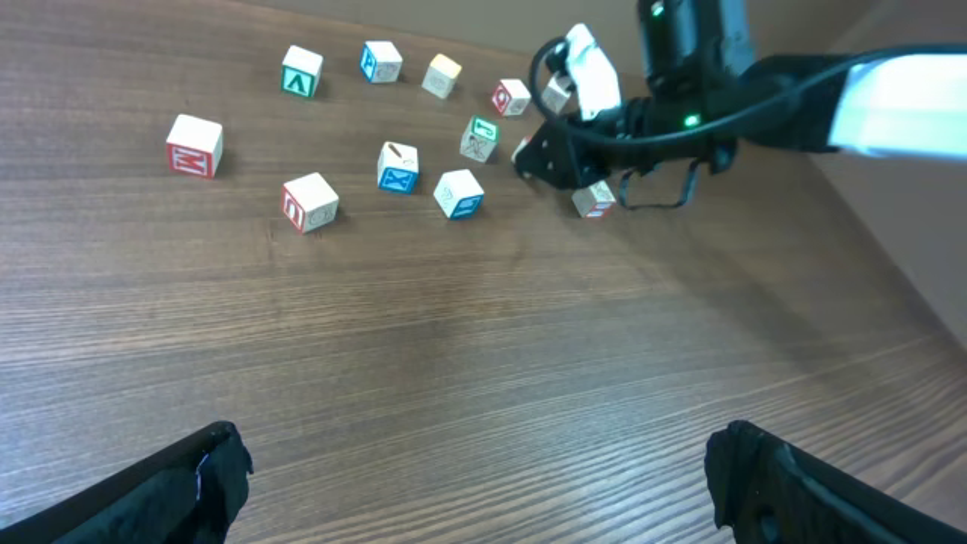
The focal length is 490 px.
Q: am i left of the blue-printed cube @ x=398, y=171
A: No.
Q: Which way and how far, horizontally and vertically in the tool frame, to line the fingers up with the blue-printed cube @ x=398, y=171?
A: 2.9 inches left / 1.4 inches down.
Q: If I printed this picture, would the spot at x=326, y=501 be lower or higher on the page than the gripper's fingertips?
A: Lower.
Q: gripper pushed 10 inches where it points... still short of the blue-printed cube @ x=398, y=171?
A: Yes.
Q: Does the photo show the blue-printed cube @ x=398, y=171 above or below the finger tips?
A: Above.
